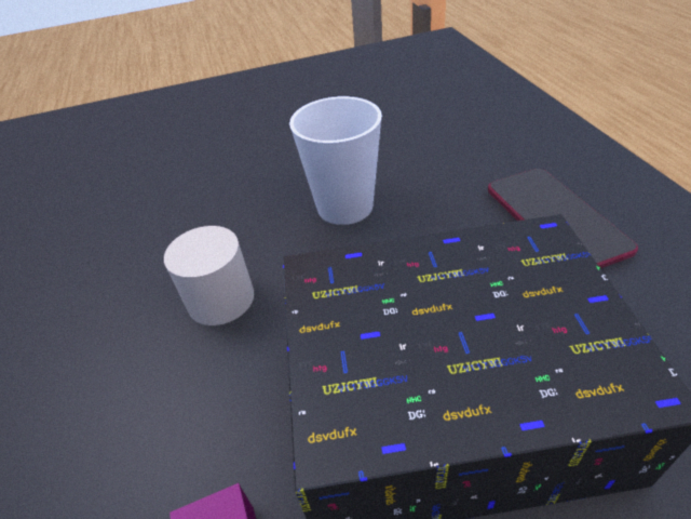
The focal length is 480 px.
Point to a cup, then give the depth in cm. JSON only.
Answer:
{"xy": [341, 160], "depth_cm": 43.0}

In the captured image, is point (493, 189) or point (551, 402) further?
point (493, 189)

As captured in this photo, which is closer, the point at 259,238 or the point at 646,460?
the point at 646,460

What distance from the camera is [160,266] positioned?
0.47m

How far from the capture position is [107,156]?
63.5 cm

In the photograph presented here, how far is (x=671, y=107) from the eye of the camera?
2.26m

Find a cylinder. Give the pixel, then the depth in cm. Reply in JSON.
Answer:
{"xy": [209, 275], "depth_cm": 37.5}

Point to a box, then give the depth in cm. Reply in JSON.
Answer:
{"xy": [471, 376], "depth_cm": 26.4}

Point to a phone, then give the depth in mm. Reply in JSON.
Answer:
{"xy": [555, 199], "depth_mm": 481}

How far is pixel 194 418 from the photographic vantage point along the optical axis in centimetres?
35.3

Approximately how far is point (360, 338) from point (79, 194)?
1.483 feet

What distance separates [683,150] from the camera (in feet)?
6.59

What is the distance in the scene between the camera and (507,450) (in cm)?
23.4

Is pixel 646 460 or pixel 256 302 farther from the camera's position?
pixel 256 302

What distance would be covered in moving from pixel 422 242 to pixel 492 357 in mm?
102

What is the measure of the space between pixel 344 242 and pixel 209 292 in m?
0.15

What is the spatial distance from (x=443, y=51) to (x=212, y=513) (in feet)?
2.42

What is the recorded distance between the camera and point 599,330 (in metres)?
0.28

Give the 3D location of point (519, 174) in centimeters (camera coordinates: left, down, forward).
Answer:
(-18.5, -9.0, 51.6)

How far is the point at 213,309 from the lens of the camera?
0.40 m

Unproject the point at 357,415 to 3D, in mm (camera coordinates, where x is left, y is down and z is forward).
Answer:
(-6, 81, 253)
